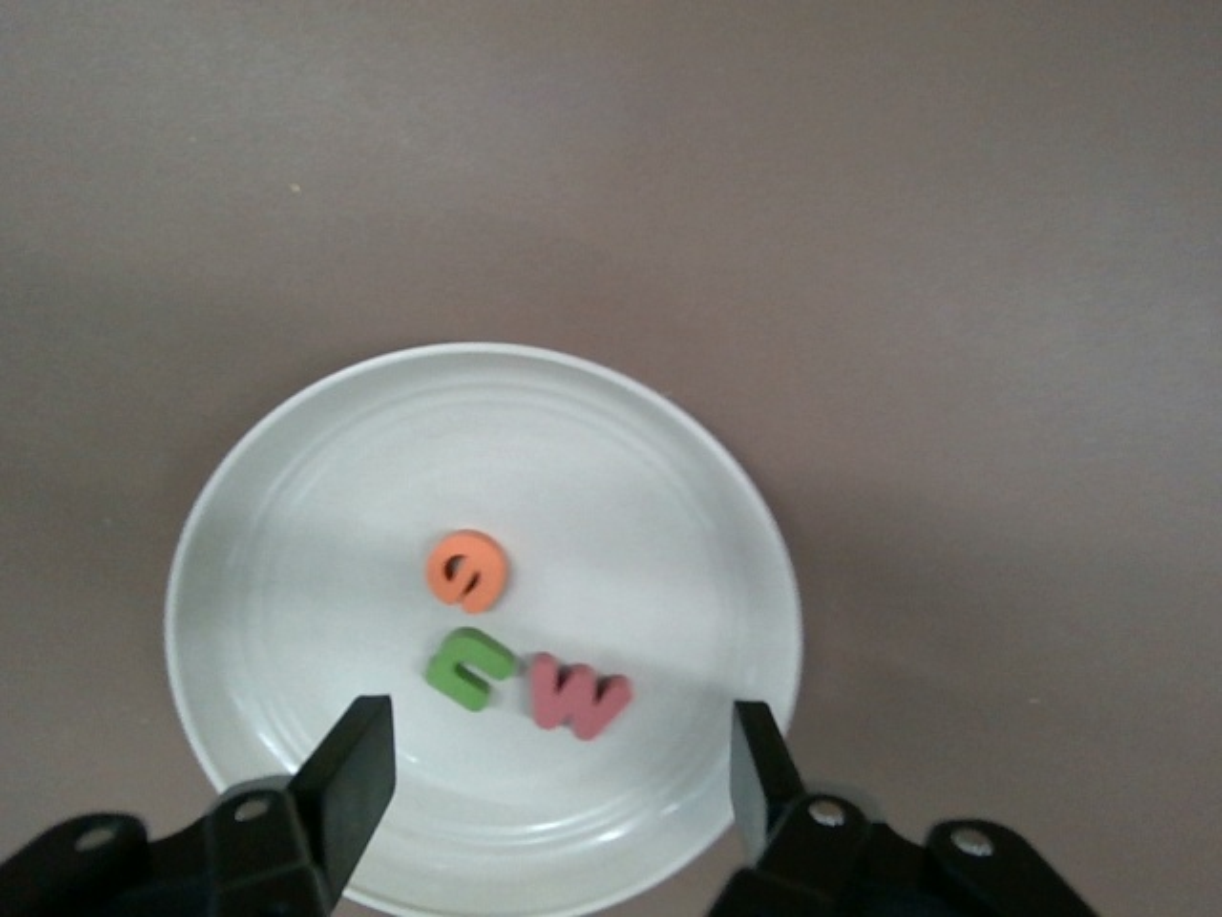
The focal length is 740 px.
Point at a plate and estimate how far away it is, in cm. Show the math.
Position in the image: (652, 574)
Endpoints: (167, 630), (800, 630)
Size in the image = 800 − 167 = 633 px
Actual size ≈ 19.9 cm
Depth = focal length × actual size ÷ size in the image = 740 × 19.9 ÷ 633 = 23.3 cm
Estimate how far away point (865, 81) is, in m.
0.226
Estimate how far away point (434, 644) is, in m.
0.253
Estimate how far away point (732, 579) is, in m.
0.242
